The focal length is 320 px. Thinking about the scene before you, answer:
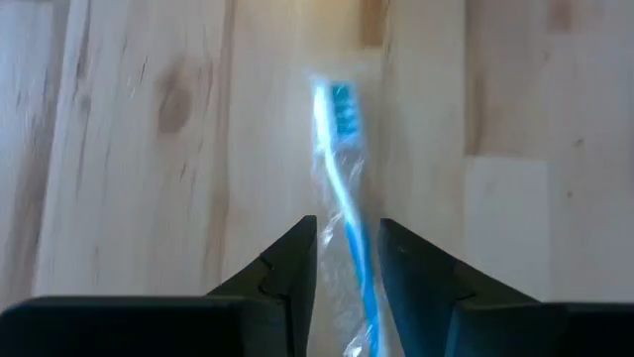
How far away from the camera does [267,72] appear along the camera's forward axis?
175mm

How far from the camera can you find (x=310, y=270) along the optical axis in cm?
8.5

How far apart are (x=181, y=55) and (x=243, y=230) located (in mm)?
103

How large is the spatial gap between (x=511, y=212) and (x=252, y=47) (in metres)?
0.16

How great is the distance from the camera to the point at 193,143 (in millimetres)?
172

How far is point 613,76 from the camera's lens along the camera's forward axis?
0.558 ft

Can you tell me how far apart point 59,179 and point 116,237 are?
45mm

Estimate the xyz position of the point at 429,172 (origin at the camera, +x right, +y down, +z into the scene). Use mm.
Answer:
(57, -5, 167)

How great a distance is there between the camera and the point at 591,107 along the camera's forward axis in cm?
16.9

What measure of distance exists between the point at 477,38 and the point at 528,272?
0.13 meters

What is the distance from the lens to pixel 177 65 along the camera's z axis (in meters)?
0.18

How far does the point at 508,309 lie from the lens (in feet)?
0.15

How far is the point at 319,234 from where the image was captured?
165mm

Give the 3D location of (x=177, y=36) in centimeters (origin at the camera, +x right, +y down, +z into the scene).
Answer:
(-7.9, -8.1, 17.8)

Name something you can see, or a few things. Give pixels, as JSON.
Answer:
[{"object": "clear-wrapped toothbrush", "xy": [344, 198]}]
